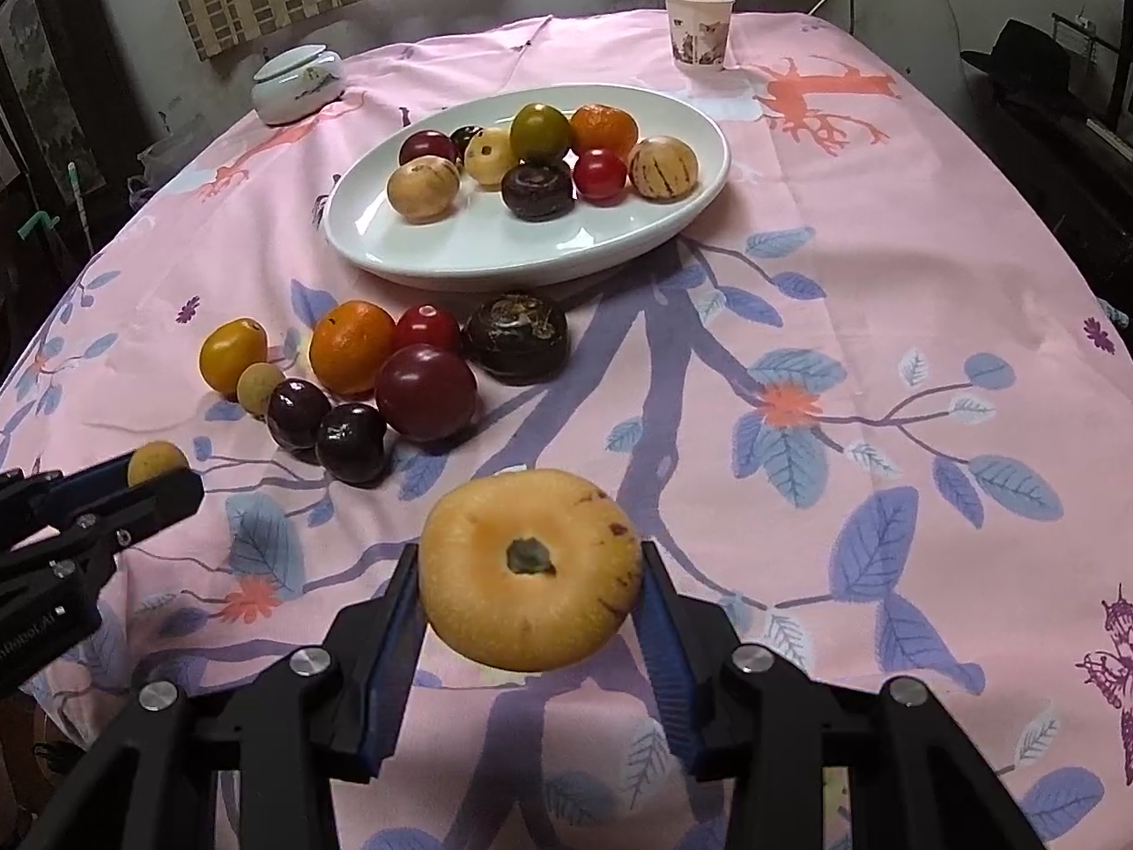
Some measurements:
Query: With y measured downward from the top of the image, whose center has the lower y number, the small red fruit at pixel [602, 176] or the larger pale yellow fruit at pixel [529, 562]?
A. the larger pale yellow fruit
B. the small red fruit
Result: B
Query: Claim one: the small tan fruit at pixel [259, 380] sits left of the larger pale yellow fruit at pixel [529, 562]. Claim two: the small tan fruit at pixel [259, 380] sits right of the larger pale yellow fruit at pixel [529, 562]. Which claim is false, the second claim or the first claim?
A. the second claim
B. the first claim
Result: A
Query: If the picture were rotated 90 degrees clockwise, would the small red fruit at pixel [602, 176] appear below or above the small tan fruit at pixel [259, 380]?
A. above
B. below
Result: B
